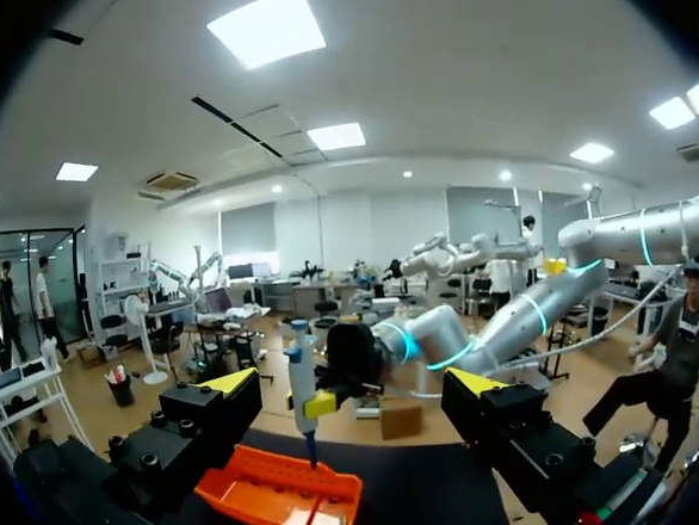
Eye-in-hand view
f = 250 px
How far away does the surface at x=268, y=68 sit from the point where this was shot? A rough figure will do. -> It's 1.4 meters away.
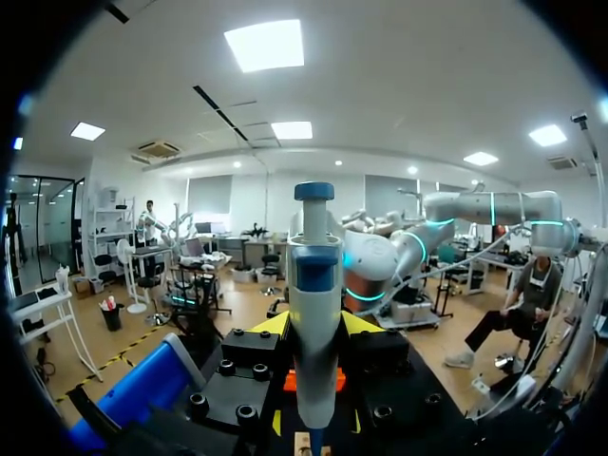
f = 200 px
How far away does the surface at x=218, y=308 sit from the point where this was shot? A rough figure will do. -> It's 2.3 meters away.
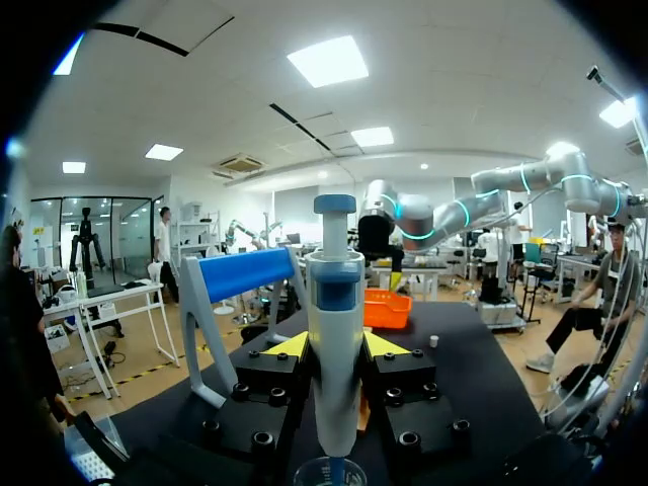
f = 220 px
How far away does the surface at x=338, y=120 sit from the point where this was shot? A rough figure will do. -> It's 2.6 meters away.
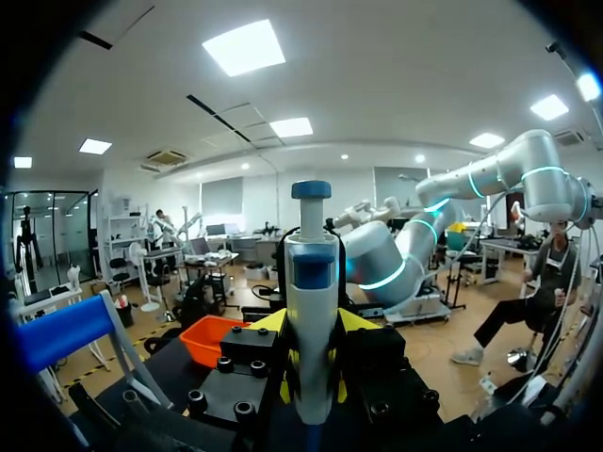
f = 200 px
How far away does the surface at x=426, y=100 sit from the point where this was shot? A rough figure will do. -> It's 1.8 meters away.
